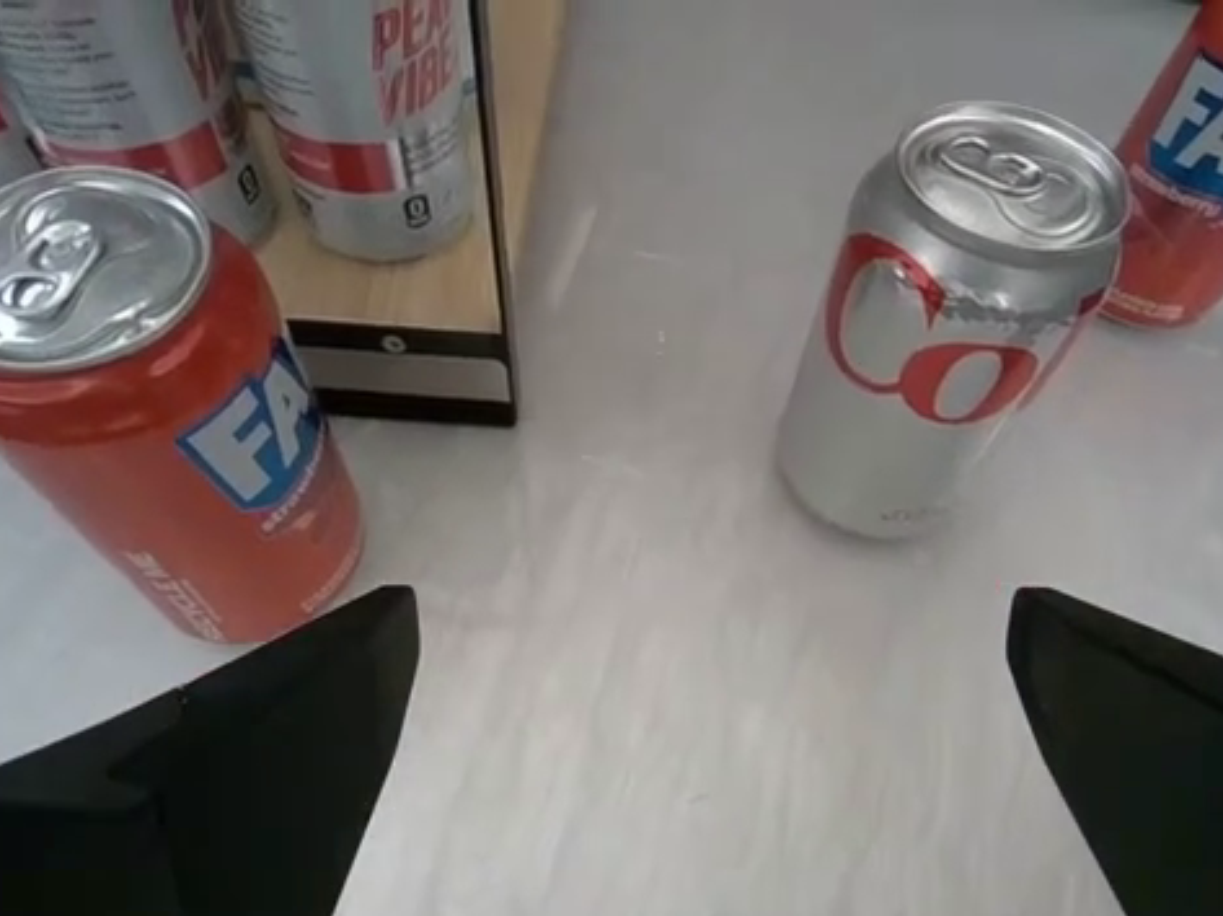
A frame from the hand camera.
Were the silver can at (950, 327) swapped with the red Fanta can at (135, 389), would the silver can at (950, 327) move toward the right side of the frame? No
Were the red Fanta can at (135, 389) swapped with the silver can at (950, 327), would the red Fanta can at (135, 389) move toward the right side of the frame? Yes
